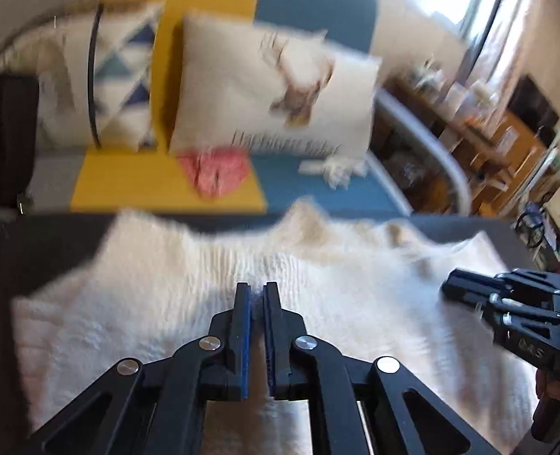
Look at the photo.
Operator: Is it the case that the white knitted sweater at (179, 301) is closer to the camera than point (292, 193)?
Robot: Yes.
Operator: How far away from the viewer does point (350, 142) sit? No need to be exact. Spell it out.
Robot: Sixty-four centimetres.
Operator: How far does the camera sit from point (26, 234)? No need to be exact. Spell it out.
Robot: Fourteen centimetres.
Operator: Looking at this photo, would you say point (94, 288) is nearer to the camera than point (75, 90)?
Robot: Yes.
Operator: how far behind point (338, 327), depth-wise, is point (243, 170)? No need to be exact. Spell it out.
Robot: Forty centimetres.
